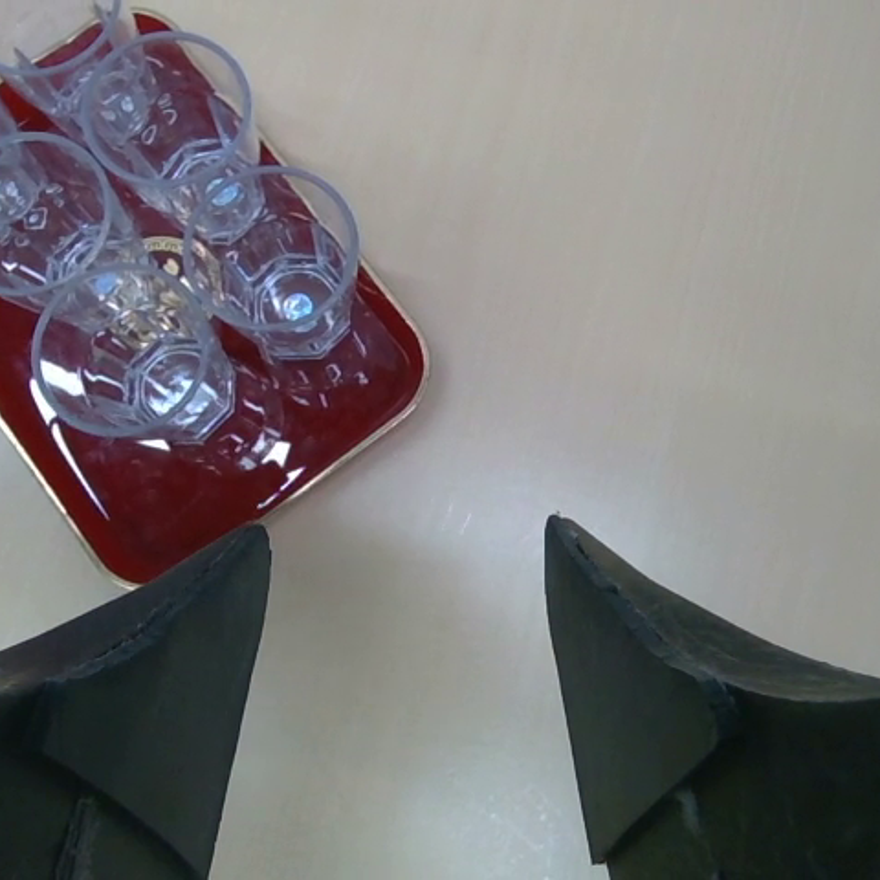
To be in line with the red tray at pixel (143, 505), the fingertips should slide 11.8 cm to the left.
Counting only the direction the gripper points, the red tray is ahead of the jaw tips by 10.1 cm.
